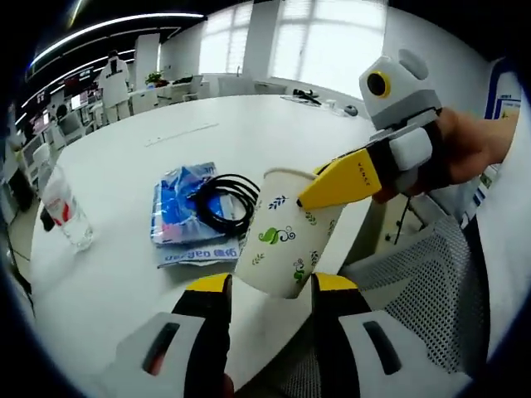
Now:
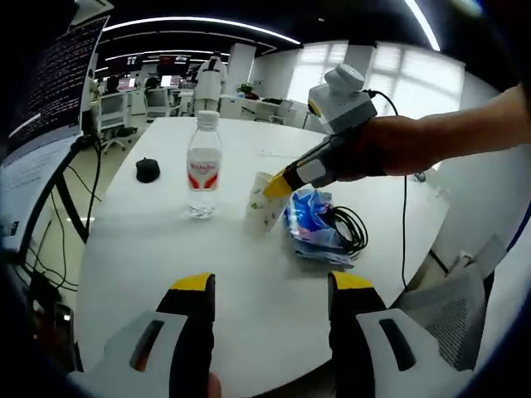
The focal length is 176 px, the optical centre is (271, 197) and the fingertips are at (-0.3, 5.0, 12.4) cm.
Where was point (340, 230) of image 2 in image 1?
[224, 207]
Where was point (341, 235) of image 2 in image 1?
[222, 215]
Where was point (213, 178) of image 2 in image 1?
[65, 209]
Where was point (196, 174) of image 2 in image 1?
[52, 213]
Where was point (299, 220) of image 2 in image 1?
[164, 216]
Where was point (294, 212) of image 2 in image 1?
[160, 206]
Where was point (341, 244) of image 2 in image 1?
[220, 230]
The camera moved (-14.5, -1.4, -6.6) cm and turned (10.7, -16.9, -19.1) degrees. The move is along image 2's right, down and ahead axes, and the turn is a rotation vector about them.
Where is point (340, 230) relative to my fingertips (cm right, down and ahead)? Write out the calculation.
Match in image 1: (224, 207)
Lens distortion: too large to triangulate
Depth ≈ 34.2 cm
Right of the camera ≈ 14.4 cm
Down from the camera ≈ 6.8 cm
From the fingertips = (right, down, depth) − fingertips = (14.4, 6.8, 34.2) − (-0.3, 5.0, 12.4) = (14.7, 1.8, 21.8) cm
Between the fingers? no
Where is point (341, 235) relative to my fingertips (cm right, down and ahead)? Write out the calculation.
Match in image 1: (222, 215)
Lens distortion: too large to triangulate
Depth ≈ 30.3 cm
Right of the camera ≈ 13.1 cm
Down from the camera ≈ 7.0 cm
From the fingertips = (right, down, depth) − fingertips = (13.1, 7.0, 30.3) − (-0.3, 5.0, 12.4) = (13.4, 2.0, 17.9) cm
Between the fingers? no
